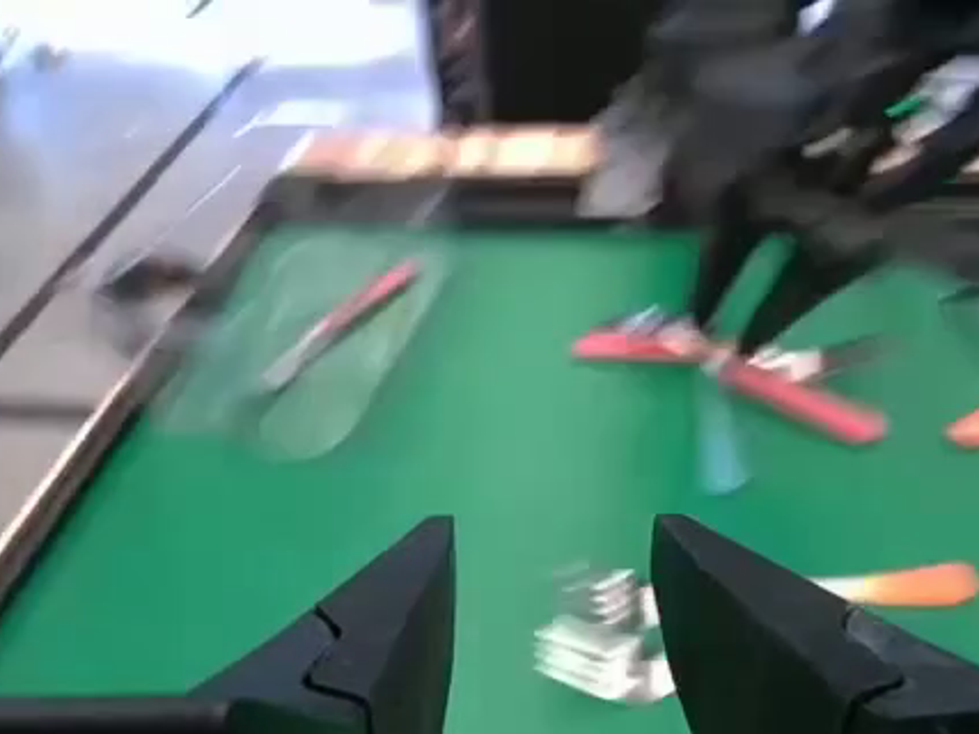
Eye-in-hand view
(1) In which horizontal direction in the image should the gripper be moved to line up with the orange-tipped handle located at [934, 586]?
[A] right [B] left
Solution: A
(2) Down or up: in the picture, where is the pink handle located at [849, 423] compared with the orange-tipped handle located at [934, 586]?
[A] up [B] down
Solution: A
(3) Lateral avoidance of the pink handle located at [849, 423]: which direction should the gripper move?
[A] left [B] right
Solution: A
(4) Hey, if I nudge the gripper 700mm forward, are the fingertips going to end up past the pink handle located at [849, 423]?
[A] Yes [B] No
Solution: A
